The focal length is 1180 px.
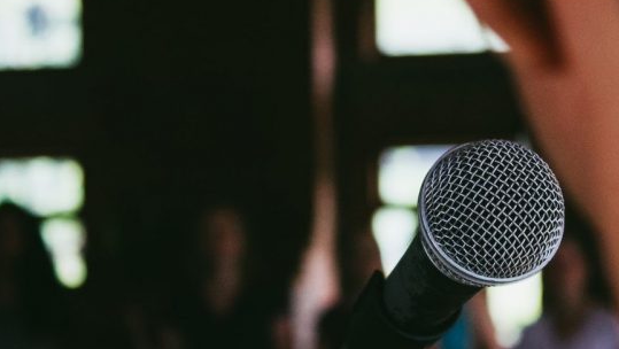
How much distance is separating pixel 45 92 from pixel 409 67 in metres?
3.25

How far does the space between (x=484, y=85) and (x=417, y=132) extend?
666 mm

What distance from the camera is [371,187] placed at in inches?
384

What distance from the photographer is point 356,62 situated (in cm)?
966

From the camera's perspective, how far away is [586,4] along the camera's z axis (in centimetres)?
46

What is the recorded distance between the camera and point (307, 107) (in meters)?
8.34

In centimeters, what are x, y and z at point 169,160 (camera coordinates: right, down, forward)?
(-97, -10, 827)

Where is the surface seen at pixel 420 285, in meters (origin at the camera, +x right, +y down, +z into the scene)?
(0.07, 0.07, 0.70)

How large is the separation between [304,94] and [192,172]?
37.9 inches

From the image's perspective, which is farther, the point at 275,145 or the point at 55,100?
the point at 55,100

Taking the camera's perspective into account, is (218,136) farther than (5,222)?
Yes

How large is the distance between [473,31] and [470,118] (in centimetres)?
77

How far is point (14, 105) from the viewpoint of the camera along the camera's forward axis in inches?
420

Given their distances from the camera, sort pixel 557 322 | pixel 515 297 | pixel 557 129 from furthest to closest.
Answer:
pixel 515 297, pixel 557 322, pixel 557 129

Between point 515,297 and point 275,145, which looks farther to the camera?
point 515,297

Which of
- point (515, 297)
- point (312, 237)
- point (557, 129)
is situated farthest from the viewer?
point (515, 297)

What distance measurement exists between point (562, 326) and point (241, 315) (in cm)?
100

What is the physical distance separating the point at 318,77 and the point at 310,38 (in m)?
0.35

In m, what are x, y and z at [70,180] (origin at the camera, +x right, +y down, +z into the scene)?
(-2.12, 0.06, 10.63)

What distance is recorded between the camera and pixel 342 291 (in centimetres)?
404

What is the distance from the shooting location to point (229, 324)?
3.71 meters

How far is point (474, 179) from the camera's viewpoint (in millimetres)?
664

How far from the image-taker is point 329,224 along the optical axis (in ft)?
28.1
